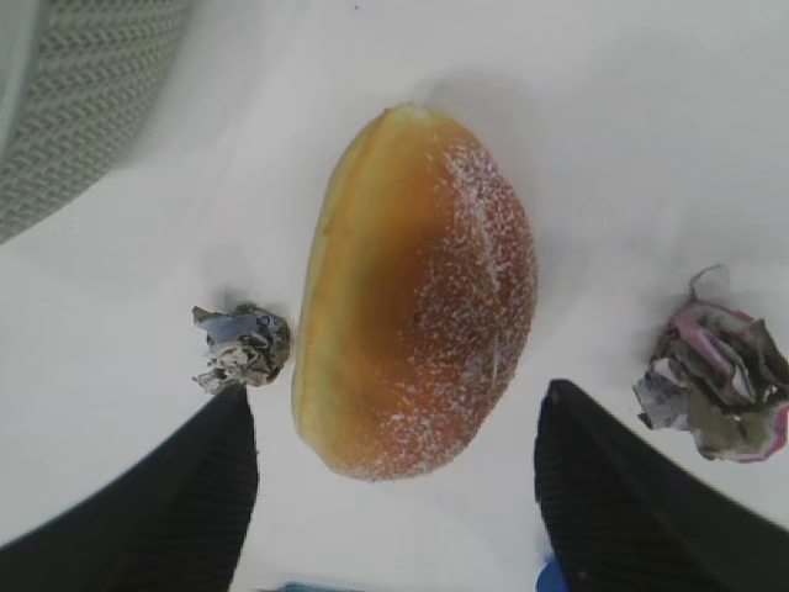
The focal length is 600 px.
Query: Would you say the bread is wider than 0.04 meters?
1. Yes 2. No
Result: 1. Yes
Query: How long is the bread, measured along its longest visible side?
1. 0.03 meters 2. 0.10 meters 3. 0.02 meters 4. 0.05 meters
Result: 2. 0.10 meters
